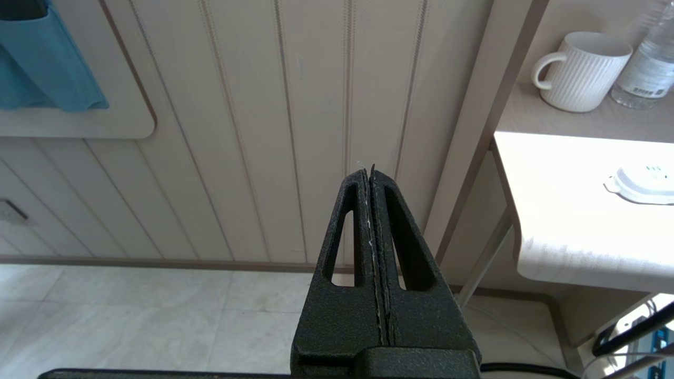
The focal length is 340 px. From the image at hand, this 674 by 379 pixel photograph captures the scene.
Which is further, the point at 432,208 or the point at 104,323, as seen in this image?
the point at 104,323

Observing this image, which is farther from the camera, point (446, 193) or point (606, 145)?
point (446, 193)

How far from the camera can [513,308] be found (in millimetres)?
1085

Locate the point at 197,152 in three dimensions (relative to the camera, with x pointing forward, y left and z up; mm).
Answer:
(800, 333, 99)

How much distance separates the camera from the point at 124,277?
1.144m

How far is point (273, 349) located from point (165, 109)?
70.0 cm

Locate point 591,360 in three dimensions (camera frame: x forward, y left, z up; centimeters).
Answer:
(97.0, -69.7, -46.1)

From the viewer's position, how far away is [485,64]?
528mm

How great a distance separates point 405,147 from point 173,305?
86.4cm

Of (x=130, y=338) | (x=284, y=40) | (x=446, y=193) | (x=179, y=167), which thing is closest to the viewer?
(x=284, y=40)

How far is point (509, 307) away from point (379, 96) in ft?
2.687

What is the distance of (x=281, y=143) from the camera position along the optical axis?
2.533ft

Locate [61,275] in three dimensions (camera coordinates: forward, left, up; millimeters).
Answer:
(1170, 953, -273)

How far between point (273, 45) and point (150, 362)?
93.0 cm

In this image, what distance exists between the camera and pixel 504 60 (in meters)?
0.436

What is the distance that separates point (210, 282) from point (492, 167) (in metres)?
0.925

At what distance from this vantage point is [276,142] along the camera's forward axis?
30.31 inches

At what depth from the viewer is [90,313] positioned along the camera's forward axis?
1.079 m

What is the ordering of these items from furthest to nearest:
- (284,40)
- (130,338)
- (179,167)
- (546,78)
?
(130,338)
(179,167)
(284,40)
(546,78)

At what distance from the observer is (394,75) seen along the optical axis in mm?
644

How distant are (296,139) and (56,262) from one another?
1.051m

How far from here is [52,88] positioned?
63.7cm

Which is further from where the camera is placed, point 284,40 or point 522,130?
point 284,40
